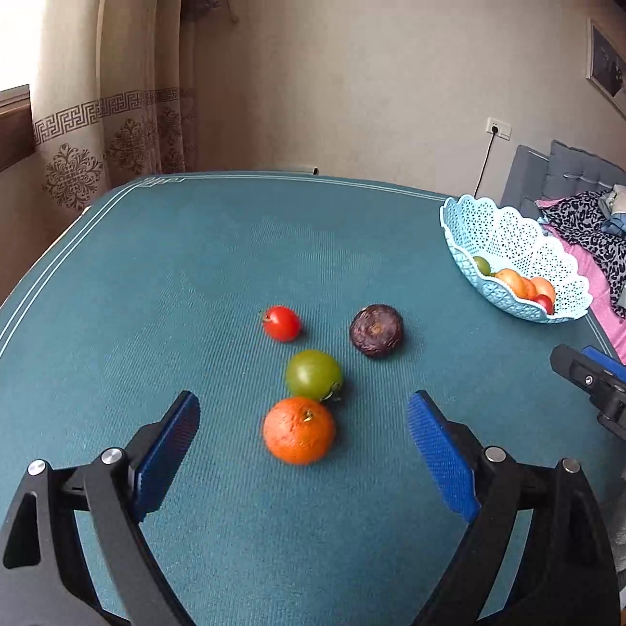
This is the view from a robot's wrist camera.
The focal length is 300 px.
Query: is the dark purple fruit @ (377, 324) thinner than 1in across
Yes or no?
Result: no
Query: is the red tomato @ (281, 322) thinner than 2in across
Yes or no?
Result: yes
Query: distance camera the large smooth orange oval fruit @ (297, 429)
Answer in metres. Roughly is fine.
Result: 0.14m, roughly.
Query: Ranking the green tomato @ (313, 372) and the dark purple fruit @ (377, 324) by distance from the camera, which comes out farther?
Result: the dark purple fruit
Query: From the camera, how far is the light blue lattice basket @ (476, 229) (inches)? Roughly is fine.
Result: About 14in.
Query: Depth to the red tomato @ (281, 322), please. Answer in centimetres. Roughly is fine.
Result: Roughly 21cm.
